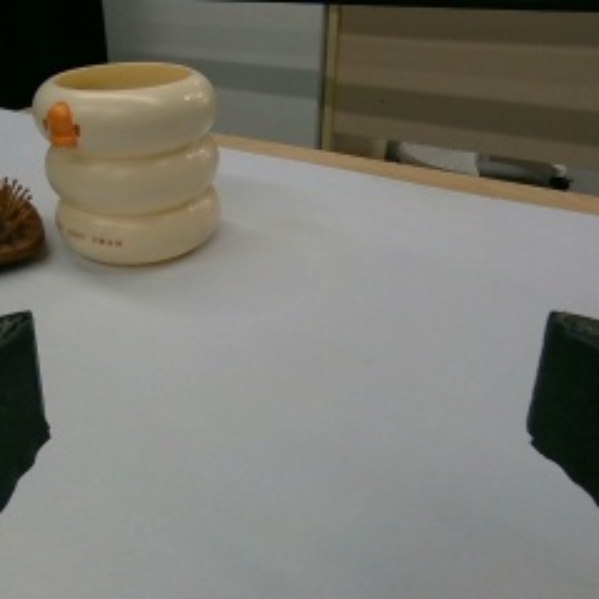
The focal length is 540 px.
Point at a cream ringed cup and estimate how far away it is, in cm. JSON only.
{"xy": [128, 160], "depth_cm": 29.0}
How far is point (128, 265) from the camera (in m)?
0.328
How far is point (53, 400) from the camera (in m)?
0.235
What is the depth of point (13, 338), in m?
0.080
